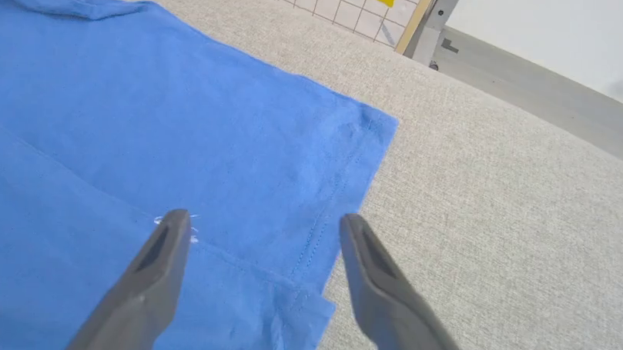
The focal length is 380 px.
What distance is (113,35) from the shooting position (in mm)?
258

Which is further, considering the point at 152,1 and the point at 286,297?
the point at 152,1

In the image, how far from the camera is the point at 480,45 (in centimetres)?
98.6

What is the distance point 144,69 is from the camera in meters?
0.25

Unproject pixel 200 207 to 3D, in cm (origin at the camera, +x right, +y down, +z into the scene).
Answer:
(-5.9, 1.7, 19.9)

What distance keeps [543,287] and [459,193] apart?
0.226 ft

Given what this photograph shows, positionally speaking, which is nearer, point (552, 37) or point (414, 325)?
point (414, 325)

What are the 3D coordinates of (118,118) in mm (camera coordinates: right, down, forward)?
(-115, -34, 217)

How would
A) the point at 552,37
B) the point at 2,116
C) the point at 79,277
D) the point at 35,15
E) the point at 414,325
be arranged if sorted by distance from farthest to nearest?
the point at 552,37 > the point at 35,15 > the point at 2,116 > the point at 79,277 > the point at 414,325

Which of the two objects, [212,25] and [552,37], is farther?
[552,37]

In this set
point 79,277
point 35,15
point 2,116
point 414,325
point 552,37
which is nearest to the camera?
point 414,325

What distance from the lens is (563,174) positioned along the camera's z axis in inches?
12.09

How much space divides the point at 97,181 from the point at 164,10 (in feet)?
0.51

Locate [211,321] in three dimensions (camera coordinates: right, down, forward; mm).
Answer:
(-45, 67, 169)

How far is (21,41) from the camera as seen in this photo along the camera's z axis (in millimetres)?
232

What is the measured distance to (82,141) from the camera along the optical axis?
7.91 inches

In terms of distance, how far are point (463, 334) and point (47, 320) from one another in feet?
0.65

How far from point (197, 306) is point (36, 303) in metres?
0.07

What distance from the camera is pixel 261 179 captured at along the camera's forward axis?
221 millimetres

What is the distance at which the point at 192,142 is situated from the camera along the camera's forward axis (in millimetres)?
222

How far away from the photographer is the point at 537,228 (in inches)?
10.32

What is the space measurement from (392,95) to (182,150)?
170mm

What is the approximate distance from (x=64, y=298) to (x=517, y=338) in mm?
225
